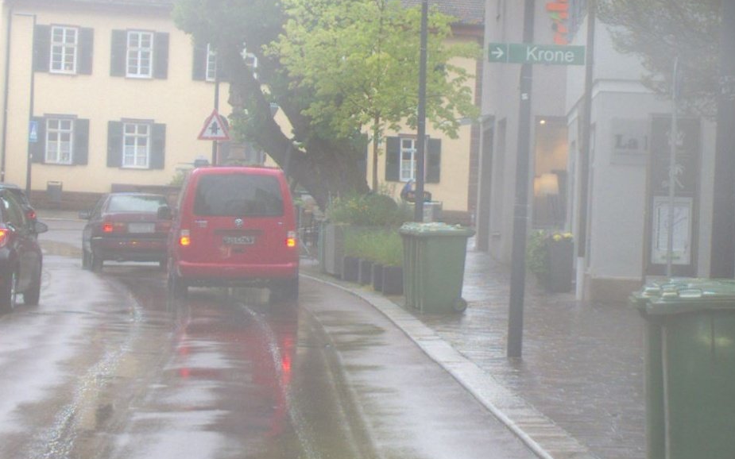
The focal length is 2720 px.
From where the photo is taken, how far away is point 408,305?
34.7m

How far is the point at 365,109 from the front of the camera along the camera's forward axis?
47.5m

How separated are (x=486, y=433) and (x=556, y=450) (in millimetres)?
1435

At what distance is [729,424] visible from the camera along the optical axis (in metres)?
12.2

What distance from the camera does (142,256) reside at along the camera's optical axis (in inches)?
1904

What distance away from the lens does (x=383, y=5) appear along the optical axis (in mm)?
47697

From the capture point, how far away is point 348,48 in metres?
46.9

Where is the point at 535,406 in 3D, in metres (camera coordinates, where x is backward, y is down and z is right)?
(-19.01, 1.23, 1.17)

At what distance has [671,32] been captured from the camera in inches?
1311

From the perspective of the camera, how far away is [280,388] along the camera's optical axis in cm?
3664

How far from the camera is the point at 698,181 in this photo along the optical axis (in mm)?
33015

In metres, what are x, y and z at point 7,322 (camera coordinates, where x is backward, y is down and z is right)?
(-29.34, 1.00, -3.89)

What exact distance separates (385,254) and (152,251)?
6.47 m

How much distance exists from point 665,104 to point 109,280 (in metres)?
8.86

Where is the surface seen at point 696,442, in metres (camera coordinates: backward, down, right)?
(-12.25, 0.95, 1.47)
